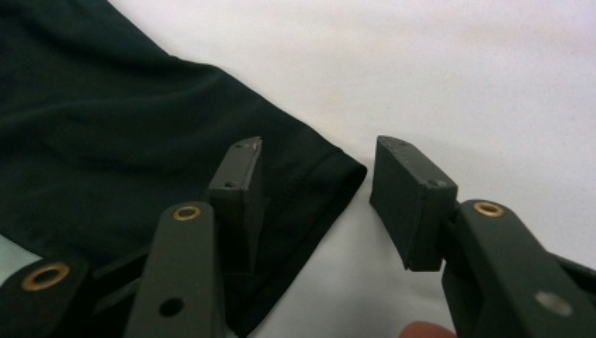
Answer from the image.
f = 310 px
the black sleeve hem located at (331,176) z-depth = 10.3 cm
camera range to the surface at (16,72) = 13.3 cm
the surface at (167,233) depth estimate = 6.2 cm
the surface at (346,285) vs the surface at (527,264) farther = The surface at (346,285)
